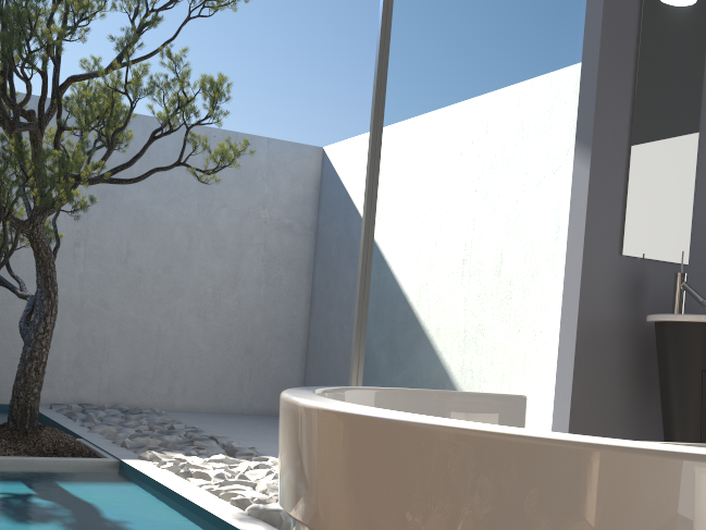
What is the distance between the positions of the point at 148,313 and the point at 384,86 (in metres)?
5.99

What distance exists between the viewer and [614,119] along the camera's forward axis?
3825mm

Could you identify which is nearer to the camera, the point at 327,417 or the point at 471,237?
the point at 327,417

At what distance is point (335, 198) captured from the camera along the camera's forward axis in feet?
31.3

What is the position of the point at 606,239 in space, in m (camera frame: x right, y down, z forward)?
(0.98, -0.09, 3.79)

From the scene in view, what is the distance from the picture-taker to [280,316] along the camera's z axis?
9.62 metres

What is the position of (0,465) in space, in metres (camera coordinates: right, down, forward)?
(-1.95, 1.11, 5.21)

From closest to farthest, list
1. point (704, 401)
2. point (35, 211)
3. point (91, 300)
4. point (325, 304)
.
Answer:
point (704, 401) → point (35, 211) → point (91, 300) → point (325, 304)

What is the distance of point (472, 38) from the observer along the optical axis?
367 cm

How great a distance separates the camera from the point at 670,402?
346 cm

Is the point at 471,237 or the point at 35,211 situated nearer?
the point at 471,237

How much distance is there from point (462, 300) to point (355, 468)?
271 cm

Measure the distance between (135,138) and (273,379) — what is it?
8.79 feet

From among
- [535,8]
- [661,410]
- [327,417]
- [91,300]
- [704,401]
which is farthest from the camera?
[91,300]

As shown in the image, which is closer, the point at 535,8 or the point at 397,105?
the point at 397,105

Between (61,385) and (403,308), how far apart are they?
5912mm

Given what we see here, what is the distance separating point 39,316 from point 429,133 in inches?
123

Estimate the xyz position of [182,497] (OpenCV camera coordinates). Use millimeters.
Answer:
(-808, 1100, 4464)

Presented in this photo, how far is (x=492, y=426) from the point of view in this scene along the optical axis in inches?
34.2

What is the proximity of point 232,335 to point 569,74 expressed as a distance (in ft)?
19.8

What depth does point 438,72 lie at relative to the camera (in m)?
3.59

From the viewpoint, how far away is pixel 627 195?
12.6ft

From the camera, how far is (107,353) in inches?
346
